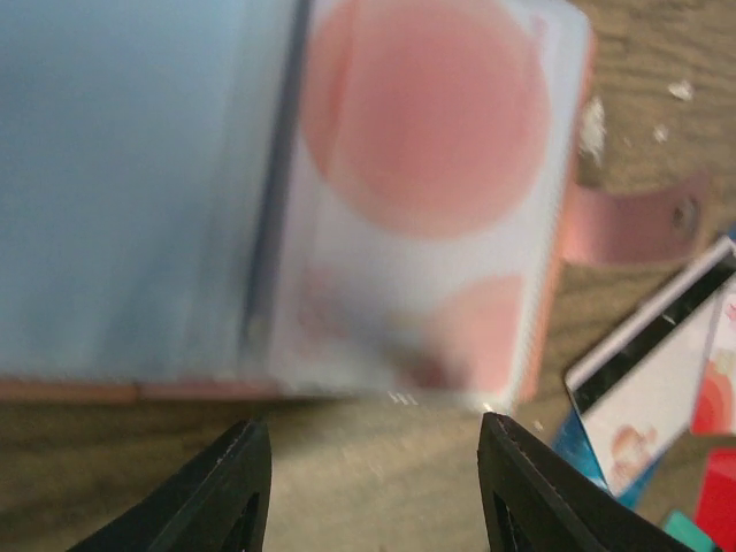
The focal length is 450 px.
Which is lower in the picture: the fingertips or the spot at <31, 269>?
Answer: The fingertips.
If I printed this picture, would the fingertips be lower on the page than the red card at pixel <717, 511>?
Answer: No.
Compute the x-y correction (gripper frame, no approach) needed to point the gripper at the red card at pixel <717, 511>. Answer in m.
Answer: 0.140 m to the right, then 0.091 m down.
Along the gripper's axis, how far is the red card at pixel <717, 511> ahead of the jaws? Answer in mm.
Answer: 55 mm.
